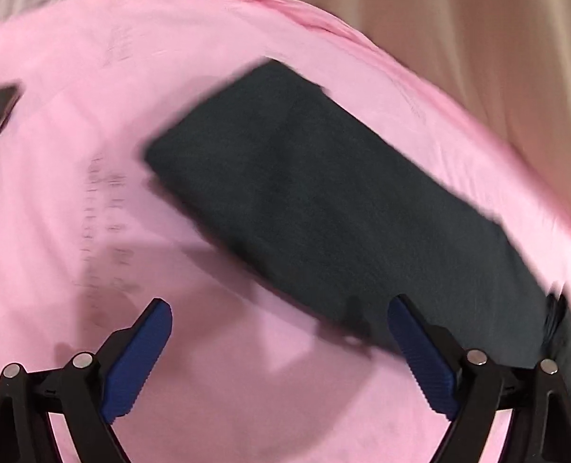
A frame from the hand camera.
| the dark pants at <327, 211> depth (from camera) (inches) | 6.9 |
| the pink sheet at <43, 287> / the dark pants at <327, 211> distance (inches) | 6.6 |
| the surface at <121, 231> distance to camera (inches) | 5.8 |
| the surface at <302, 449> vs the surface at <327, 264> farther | surface at <327, 264> |
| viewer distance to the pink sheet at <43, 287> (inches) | 4.4 |
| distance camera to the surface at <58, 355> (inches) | 3.9 |
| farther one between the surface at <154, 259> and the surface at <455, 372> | surface at <154, 259> |
